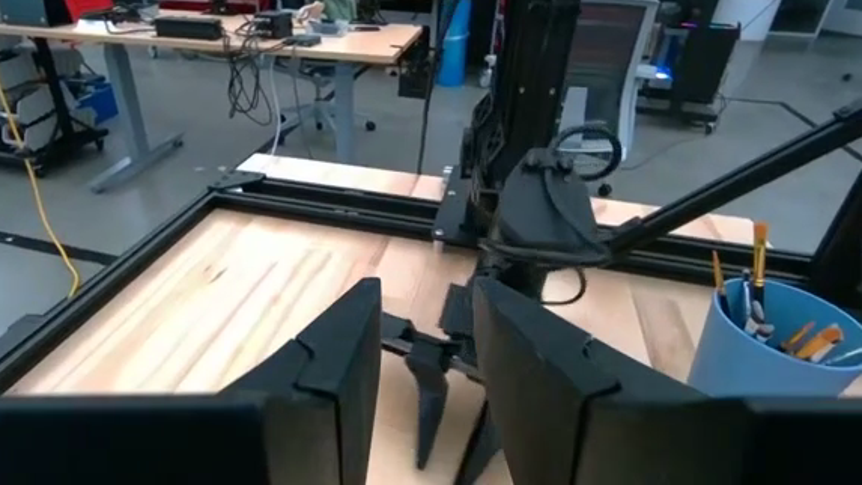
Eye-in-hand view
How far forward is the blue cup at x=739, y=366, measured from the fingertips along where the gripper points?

16.3 centimetres

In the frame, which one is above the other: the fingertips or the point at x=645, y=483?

the fingertips

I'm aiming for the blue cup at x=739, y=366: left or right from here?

right

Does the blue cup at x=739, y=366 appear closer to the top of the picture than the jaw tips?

no

